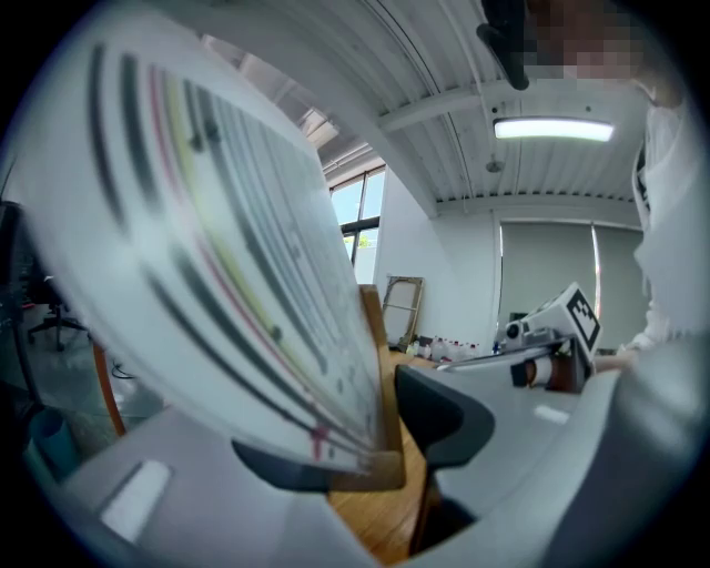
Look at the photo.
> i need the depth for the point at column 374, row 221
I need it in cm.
Approximately 407.0 cm.
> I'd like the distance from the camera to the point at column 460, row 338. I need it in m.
Around 2.404 m.
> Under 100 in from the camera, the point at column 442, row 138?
Yes
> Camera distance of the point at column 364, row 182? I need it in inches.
About 181.5 in.
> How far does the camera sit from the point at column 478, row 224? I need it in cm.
Maybe 245.1 cm.
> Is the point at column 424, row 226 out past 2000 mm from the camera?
Yes
